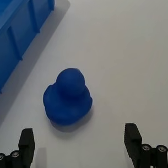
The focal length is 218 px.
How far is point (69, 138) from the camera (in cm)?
21.0
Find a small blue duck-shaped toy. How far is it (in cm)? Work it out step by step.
Position in the image: (69, 99)
Edge pixels: (57, 76), (75, 122)
Apparent span = sqrt((75 - 57)^2 + (122 - 76)^2) = 49 px
True span: about 4.6 cm
Distance = focal length * true span / apparent span = 218 * 4.6 / 49 = 20.5 cm
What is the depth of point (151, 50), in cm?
27.4
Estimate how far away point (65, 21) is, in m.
0.301
